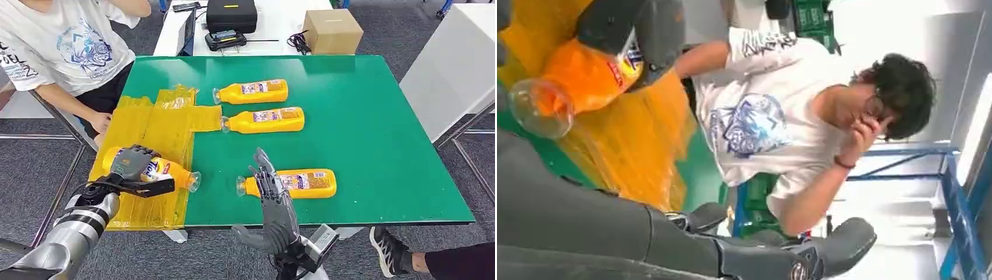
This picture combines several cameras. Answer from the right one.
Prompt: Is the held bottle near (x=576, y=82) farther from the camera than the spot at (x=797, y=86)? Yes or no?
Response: no

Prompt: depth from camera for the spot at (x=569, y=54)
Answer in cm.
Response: 45.1

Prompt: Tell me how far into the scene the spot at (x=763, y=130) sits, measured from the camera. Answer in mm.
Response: 981

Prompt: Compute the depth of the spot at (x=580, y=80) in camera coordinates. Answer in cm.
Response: 44.9

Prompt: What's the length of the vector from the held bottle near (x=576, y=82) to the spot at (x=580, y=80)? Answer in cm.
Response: 0.6

